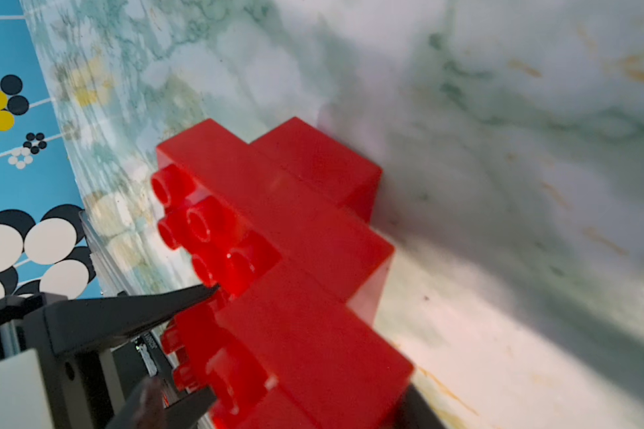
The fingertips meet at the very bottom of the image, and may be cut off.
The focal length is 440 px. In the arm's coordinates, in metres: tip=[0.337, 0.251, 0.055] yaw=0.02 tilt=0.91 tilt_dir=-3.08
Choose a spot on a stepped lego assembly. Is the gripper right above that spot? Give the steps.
Stepped lego assembly: pixel (305, 243)
Spot straight below the gripper: (404, 297)
Error right in the picture ≈ -0.009 m
Error up in the picture ≈ 0.026 m
Picture right, in the arm's axes = (cos(yaw), sin(yaw)) = (cos(0.02), sin(0.02)) = (1.000, 0.020)
Picture up, in the arm's axes = (-sin(yaw), cos(yaw)) = (-0.020, 1.000)
Move = error right × picture right + error up × picture up = -0.009 × (1.000, 0.020) + 0.026 × (-0.020, 1.000) = (-0.010, 0.026) m
New position = tip + move = (0.337, 0.251) + (-0.010, 0.026) = (0.327, 0.277) m
Length of the move = √((-0.010)² + 0.026²) = 0.028 m
Lined up (within 0.02 m)? 0.028 ≥ 0.02, so no
